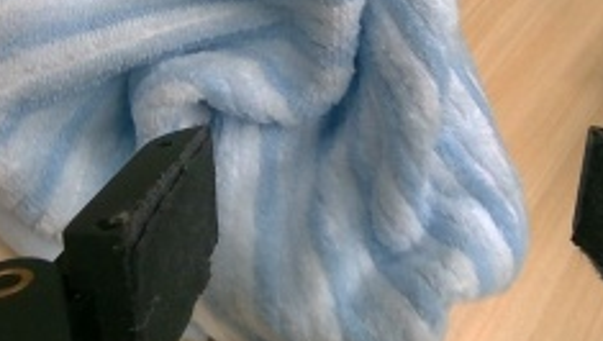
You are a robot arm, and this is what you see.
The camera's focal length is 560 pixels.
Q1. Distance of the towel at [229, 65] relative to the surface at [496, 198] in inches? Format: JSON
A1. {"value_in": 3}

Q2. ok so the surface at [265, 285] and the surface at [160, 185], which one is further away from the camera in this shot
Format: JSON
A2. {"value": "surface at [265, 285]"}

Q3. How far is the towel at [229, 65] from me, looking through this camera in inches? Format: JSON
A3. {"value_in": 6}

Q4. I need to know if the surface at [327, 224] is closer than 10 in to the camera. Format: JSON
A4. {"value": true}

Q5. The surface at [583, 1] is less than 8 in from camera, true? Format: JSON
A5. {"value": false}

